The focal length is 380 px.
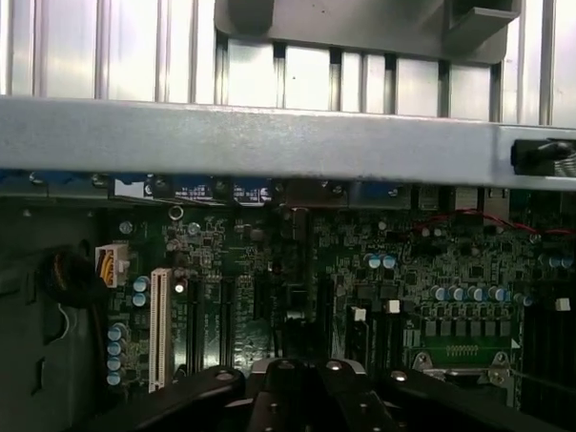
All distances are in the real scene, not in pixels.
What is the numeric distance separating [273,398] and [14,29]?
28.6 cm

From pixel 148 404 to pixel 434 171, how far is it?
8.8cm

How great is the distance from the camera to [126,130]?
0.086 metres

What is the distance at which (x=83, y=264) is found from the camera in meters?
0.189

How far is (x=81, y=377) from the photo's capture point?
210 mm

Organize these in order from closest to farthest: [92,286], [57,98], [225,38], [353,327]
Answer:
[57,98]
[92,286]
[353,327]
[225,38]

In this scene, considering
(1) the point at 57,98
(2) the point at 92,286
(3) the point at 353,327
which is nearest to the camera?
(1) the point at 57,98

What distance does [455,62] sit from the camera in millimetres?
272

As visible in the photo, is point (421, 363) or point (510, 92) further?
point (510, 92)

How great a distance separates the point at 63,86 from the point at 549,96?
34.5 centimetres

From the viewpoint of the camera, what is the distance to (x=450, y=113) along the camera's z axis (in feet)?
0.892

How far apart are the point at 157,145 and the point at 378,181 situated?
5.3cm

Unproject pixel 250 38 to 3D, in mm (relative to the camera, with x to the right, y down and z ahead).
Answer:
(-26, -121, 256)

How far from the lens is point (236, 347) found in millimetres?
236

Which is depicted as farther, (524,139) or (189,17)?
(189,17)

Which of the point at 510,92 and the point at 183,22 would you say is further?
the point at 510,92

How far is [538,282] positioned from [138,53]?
0.312m

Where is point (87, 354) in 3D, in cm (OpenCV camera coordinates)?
(-11.8, 8.1, 21.6)

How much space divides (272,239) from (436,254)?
10.8 cm

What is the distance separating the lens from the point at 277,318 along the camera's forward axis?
0.238 metres

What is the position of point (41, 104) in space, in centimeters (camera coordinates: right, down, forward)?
(-5.6, -2.5, 8.4)

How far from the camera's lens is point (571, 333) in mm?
254

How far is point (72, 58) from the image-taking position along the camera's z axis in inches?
9.69
